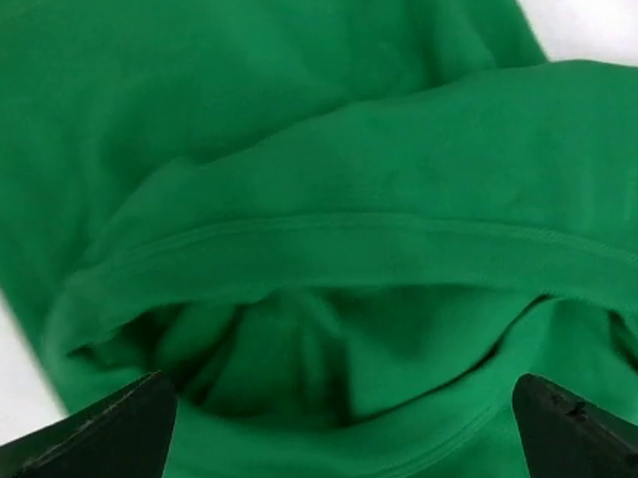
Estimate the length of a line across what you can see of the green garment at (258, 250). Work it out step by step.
Physical span ≈ 23.3 cm
Opposite edges: (42, 359), (626, 67)
Span in the image = √((626 - 42)² + (359 - 67)²) = 653 px
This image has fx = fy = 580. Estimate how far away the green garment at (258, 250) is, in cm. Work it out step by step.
Distance from the camera = focal length · physical span / span in the image = 580 · 23.3 / 653 = 20.7 cm
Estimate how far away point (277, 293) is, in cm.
21.3
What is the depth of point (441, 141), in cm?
19.4
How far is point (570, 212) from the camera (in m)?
0.203
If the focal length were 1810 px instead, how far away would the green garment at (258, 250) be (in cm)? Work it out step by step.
Distance from the camera = focal length · physical span / span in the image = 1810 · 23.3 / 653 = 64.6 cm
